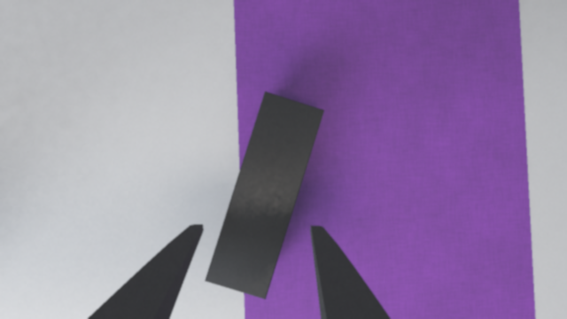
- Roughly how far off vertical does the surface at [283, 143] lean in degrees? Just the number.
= 90
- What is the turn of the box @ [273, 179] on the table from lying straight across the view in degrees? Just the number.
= 73
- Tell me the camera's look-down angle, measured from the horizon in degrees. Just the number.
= 88
